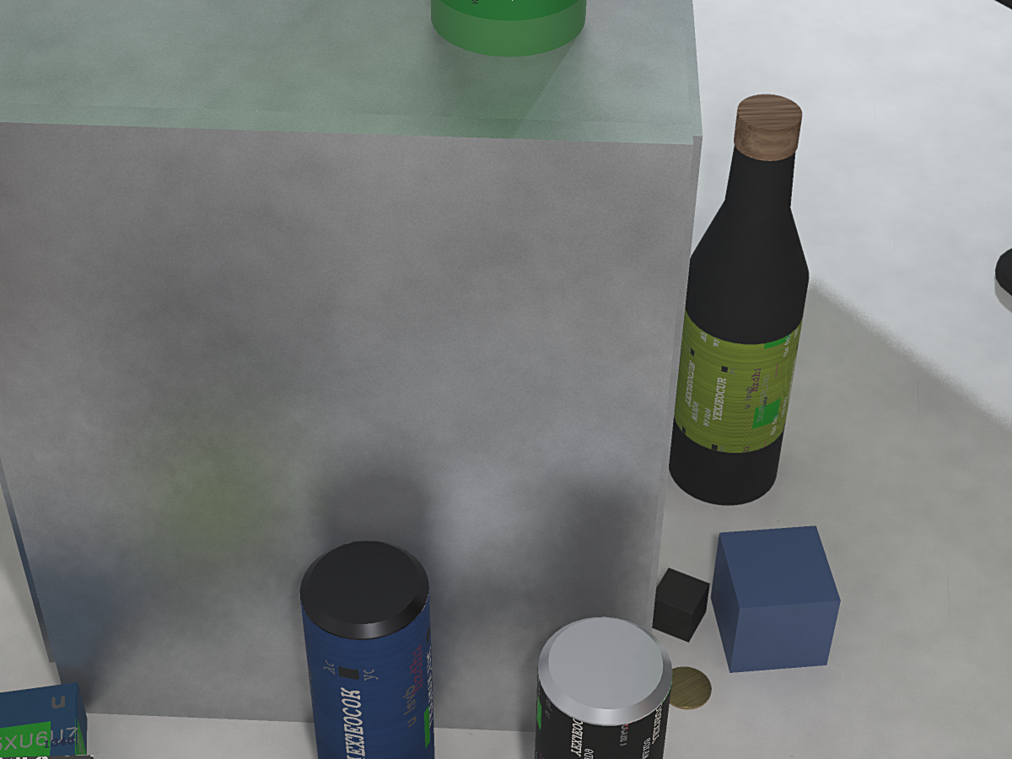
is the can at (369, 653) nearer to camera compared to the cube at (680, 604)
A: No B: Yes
B: Yes
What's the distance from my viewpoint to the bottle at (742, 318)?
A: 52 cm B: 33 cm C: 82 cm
C: 82 cm
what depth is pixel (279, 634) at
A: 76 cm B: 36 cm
A: 76 cm
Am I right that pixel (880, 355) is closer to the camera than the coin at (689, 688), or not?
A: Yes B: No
B: No
